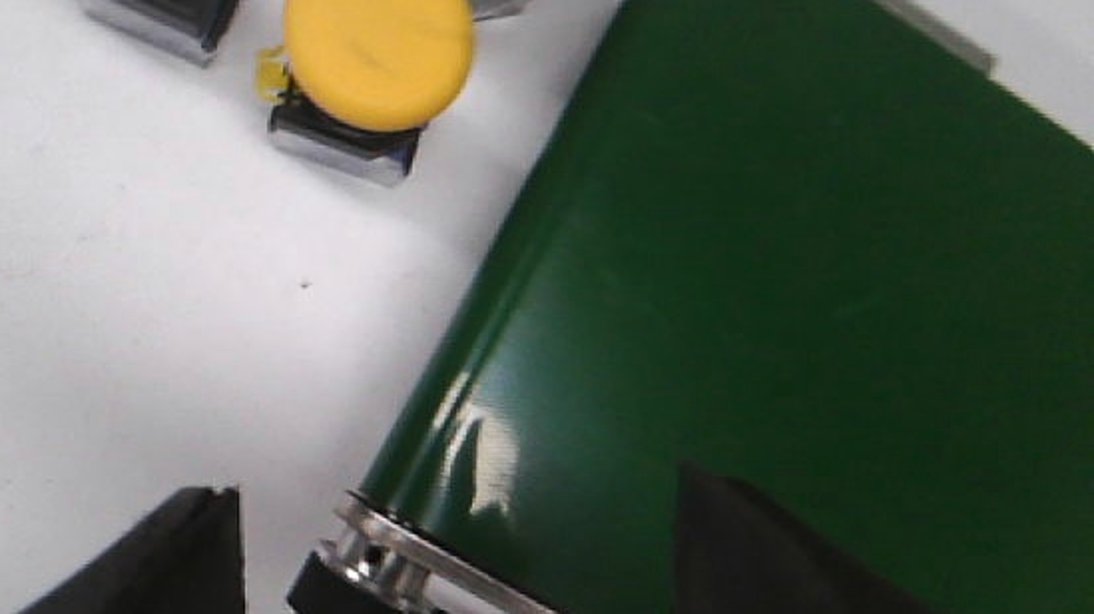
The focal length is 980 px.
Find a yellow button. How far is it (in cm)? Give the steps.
Position in the image: (379, 24)
Endpoints: (285, 34), (473, 34)
Size in the image = 473 - 285 = 188 px
Actual size ≈ 3.7 cm
Distance from the camera = focal length * actual size / size in the image = 980 * 3.7 / 188 = 19.3 cm
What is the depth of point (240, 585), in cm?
11.5
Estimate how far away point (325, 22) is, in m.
0.191
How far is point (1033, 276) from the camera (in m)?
0.225
